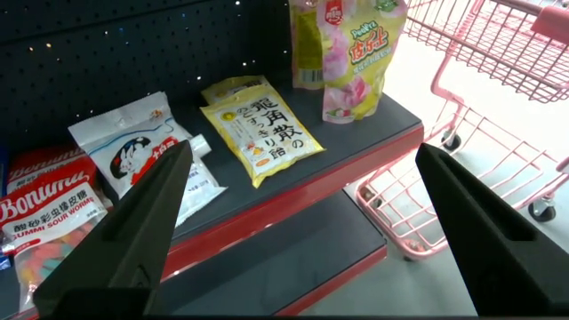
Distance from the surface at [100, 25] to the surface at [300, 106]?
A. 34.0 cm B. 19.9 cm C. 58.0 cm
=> A. 34.0 cm
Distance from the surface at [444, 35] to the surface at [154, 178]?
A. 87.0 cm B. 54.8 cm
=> B. 54.8 cm
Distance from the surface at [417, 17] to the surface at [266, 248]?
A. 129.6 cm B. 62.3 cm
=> B. 62.3 cm
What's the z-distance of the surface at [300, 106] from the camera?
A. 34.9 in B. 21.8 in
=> B. 21.8 in
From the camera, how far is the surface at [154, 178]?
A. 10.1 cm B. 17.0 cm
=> A. 10.1 cm
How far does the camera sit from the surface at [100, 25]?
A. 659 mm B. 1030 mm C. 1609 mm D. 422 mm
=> D. 422 mm
